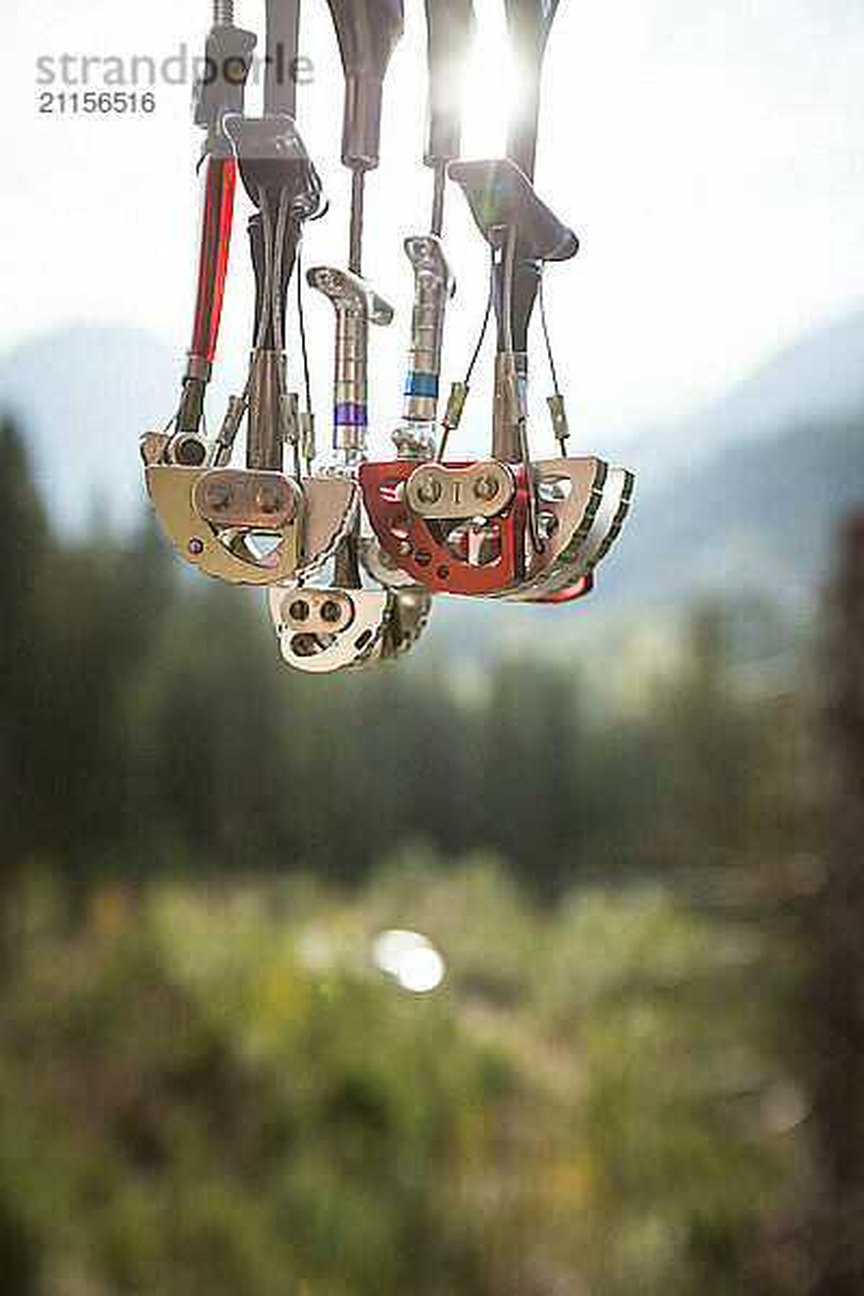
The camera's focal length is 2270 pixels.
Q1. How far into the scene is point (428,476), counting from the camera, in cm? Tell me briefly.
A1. Estimated at 61 cm.

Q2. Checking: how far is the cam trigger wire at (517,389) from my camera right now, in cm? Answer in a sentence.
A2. That's 63 cm.

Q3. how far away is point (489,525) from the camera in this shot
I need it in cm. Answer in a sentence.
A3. Point (489,525) sits about 61 cm away.

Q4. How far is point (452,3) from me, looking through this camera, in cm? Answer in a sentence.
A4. I'd estimate 65 cm.

